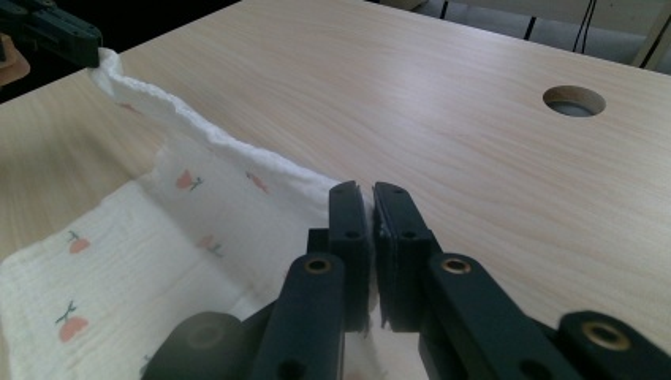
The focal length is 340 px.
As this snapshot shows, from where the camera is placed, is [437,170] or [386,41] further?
[386,41]

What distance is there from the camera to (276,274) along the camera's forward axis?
0.23 meters

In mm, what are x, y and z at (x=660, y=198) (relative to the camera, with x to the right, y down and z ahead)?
(220, 5, 230)

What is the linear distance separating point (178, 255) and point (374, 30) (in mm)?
369

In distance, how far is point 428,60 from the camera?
0.39 meters

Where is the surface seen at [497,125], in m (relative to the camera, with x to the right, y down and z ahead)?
(0.143, -0.057, 0.300)

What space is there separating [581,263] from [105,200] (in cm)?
36.8

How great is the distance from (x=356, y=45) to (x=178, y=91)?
229 mm

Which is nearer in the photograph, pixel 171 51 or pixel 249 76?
pixel 249 76

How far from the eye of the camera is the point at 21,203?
0.31 meters

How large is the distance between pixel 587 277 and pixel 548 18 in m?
1.40

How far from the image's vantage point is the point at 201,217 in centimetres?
27.0

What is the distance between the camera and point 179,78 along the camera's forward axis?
1.438 feet

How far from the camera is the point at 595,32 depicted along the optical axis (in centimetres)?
129.1

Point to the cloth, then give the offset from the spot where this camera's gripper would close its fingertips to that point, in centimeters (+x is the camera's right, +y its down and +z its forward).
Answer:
[119,255], offset (-17.1, 4.1, 14.5)

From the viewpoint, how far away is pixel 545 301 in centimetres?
19.5

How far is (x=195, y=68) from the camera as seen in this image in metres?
0.45

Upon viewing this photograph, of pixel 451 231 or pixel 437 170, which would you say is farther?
pixel 437 170
